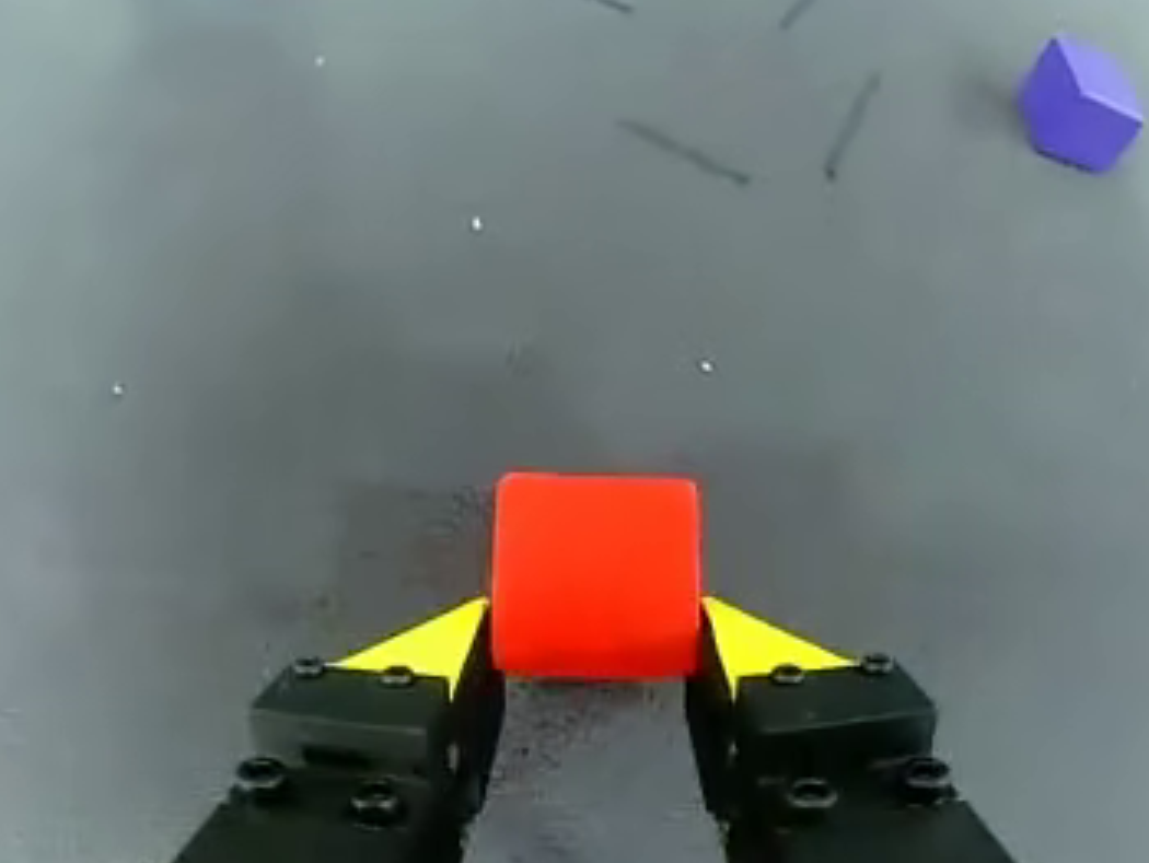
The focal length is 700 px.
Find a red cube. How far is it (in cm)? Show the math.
Location: (592, 569)
Edge pixels: (490, 575), (697, 575)
Apparent span = 697 - 490 = 207 px
Actual span ≈ 3.0 cm
Distance = focal length × actual span / apparent span = 700 × 3.0 / 207 = 10.1 cm
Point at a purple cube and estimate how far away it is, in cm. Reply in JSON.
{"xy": [1081, 116], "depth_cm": 16.8}
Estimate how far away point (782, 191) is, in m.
0.17
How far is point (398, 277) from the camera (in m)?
0.14
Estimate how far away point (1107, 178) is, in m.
0.19
